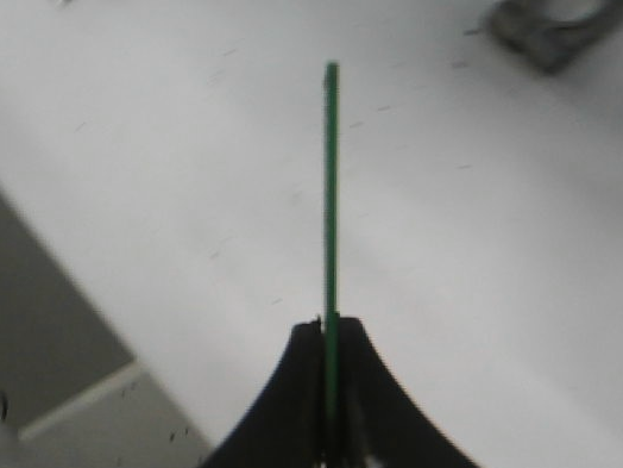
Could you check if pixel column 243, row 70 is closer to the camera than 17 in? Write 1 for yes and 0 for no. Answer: 1
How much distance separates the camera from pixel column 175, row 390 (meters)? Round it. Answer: Looks like 0.29 m.
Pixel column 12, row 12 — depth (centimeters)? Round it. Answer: Somewhere near 36 cm.
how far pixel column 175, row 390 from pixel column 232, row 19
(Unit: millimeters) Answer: I get 189 mm.
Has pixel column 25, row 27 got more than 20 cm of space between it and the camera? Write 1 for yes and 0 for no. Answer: 1
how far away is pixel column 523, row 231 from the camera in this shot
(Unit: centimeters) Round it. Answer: Its depth is about 24 cm.
